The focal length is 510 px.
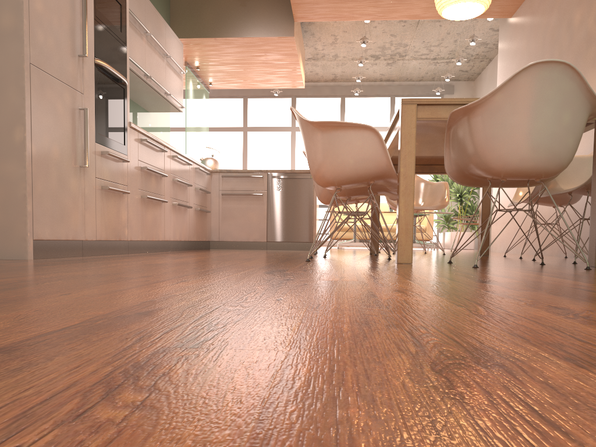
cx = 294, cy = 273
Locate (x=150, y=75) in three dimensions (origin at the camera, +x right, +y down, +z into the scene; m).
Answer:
(-1.30, -1.78, 4.64)

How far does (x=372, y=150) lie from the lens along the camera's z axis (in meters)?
2.64

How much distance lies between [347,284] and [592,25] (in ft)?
13.8

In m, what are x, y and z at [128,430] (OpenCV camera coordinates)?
(-0.09, 0.09, 0.28)

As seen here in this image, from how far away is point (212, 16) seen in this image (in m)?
6.39

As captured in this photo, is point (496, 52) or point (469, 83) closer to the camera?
point (496, 52)

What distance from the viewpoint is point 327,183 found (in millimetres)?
2801

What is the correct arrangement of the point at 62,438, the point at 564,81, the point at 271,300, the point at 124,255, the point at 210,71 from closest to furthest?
1. the point at 62,438
2. the point at 271,300
3. the point at 564,81
4. the point at 124,255
5. the point at 210,71

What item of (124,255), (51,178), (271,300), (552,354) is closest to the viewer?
(552,354)

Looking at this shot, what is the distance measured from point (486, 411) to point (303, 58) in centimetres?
850

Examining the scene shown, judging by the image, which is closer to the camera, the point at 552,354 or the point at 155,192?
the point at 552,354

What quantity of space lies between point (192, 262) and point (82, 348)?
1.93m

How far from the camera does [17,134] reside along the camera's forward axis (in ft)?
7.66

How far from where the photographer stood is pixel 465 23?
7699 millimetres

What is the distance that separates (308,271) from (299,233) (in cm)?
398

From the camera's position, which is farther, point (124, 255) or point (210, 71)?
point (210, 71)

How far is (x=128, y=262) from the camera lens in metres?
2.24

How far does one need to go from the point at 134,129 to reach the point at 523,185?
8.30ft

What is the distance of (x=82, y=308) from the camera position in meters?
0.76

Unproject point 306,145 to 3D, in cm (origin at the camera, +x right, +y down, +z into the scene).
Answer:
(7, -71, 283)

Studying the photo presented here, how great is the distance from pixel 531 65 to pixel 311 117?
8942 millimetres

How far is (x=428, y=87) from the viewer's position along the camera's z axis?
34.3 feet

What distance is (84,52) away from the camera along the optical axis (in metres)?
2.78
